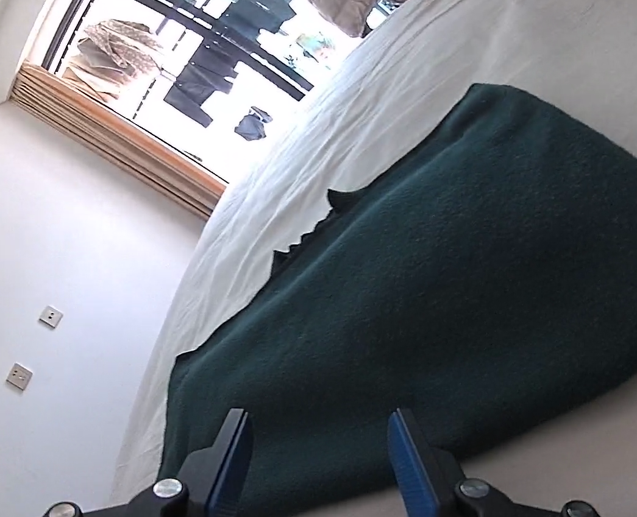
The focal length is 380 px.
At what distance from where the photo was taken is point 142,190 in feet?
7.66

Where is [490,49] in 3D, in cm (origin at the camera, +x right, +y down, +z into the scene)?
(19.2, -24.9, 34.8)

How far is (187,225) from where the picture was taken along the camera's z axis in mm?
2436

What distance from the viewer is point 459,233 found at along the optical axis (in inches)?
7.49

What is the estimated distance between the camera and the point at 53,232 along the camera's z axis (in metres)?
1.60

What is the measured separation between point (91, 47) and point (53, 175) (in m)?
1.42

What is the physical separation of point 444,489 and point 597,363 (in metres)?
0.07

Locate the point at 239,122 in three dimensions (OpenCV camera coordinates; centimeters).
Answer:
(-79.6, -143.1, 362.7)

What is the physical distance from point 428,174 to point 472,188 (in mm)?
48

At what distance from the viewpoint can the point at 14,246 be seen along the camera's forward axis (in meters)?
1.37

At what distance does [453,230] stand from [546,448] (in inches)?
4.89

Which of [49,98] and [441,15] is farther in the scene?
[49,98]

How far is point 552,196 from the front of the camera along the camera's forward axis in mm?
151

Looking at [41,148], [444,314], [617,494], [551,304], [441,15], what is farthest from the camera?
[41,148]

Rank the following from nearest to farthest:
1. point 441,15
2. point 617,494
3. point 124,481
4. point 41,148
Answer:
point 617,494, point 124,481, point 441,15, point 41,148

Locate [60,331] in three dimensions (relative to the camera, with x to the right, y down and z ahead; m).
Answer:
(-1.116, 0.267, 1.312)

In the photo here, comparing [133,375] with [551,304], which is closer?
[551,304]

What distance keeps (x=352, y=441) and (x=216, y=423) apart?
15.9 cm

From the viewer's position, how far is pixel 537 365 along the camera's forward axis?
0.384 feet

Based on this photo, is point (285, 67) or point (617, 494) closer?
point (617, 494)

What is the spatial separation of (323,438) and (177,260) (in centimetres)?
214.6

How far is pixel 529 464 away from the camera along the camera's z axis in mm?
103

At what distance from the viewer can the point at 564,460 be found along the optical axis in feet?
0.31
